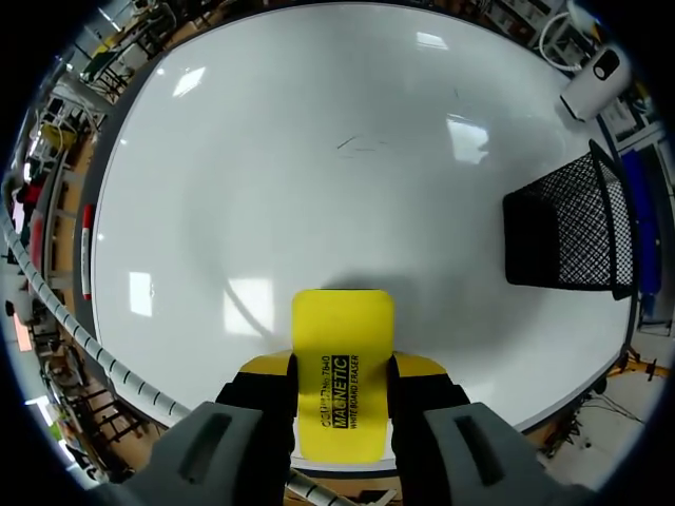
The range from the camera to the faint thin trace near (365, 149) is 14.6 cm.
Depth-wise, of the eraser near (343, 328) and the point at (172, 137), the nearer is the eraser near (343, 328).
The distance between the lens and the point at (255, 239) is 14.4 cm.
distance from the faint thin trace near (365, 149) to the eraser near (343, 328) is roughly 12.1 cm
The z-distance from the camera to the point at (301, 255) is 14.3 cm.
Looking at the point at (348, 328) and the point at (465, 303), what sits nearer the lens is the point at (348, 328).
